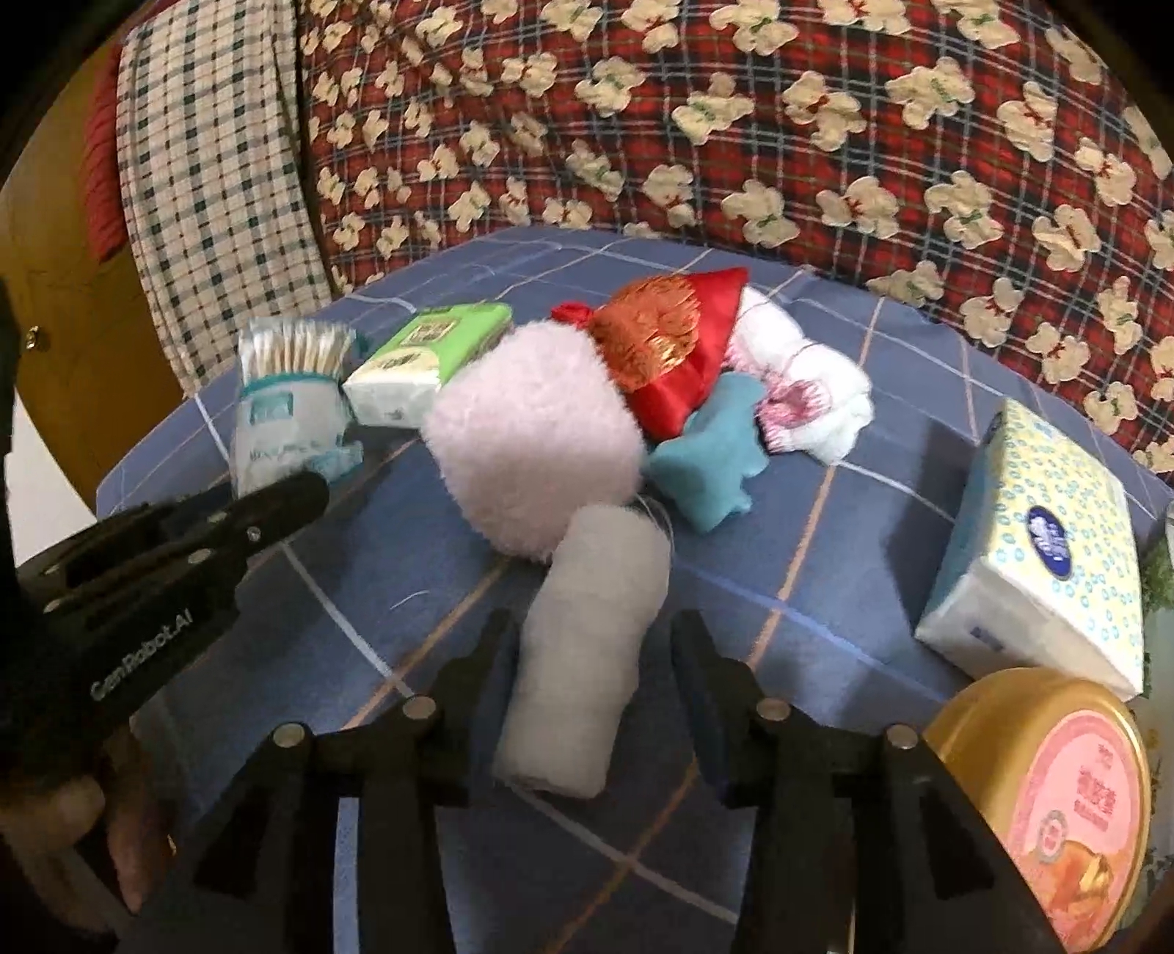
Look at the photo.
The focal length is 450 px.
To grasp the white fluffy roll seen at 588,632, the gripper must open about 3.1 cm.
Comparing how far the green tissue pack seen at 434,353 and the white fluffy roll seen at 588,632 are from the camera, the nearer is the white fluffy roll.
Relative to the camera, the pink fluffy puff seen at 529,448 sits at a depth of 13.4 cm.
